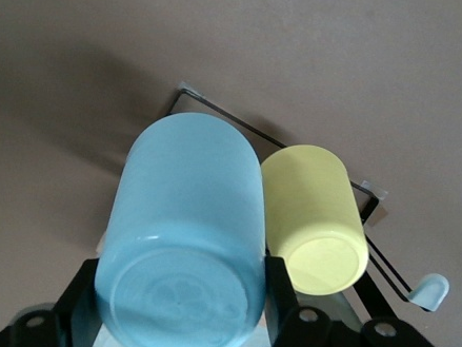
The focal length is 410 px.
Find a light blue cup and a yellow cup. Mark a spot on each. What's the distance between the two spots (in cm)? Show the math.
Light blue cup: pixel (186, 254), depth ≈ 12.5 cm
Yellow cup: pixel (318, 218), depth ≈ 25.4 cm
Gap in the image plane ≈ 7.7 cm
Depth gap = 25.4 - 12.5 = 12.9 cm
Straight-line distance = √(gap in the image plane² + depth gap²) = √(7.7² + 12.9²) = 15.0 cm
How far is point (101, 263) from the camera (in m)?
0.13
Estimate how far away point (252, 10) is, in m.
0.36
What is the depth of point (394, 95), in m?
0.39
